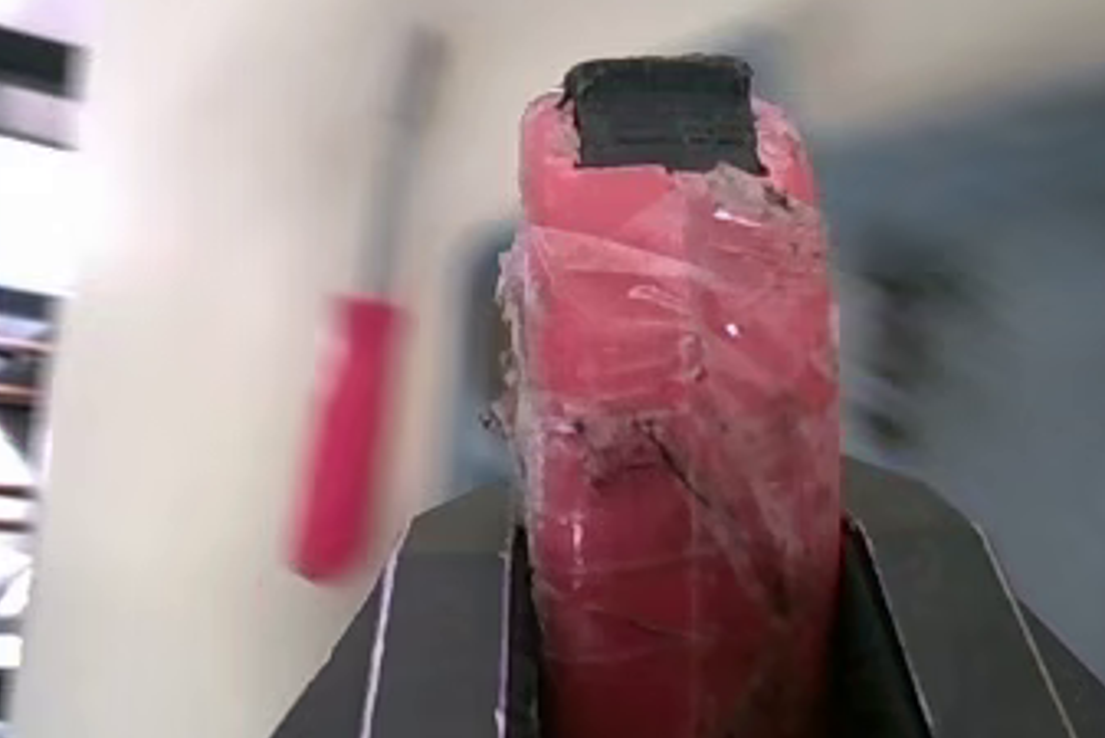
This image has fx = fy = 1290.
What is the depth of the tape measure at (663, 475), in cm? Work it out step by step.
True size: about 1.8 cm
Opposite edges: (522, 483), (837, 467)
Apparent size = sqrt((837 - 522)^2 + (483 - 467)^2) = 315 px
Distance from the camera = focal length * true size / apparent size = 1290 * 1.8 / 315 = 7.4 cm
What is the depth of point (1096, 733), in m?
0.064
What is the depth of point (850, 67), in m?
0.216
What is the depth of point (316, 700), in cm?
6.8
